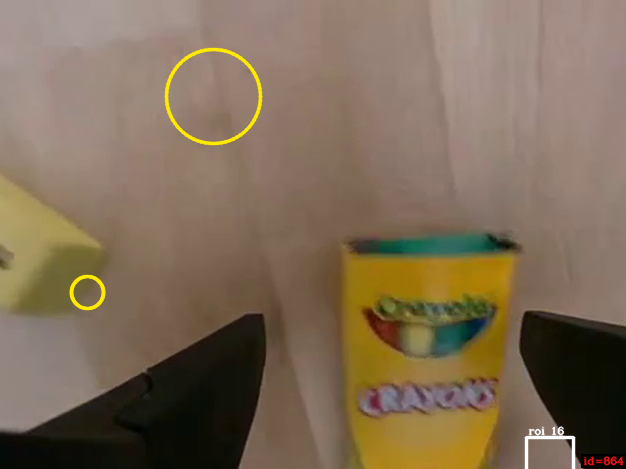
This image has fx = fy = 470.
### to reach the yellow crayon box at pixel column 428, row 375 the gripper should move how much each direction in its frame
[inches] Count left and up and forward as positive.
-0.2, +0.0, -0.6

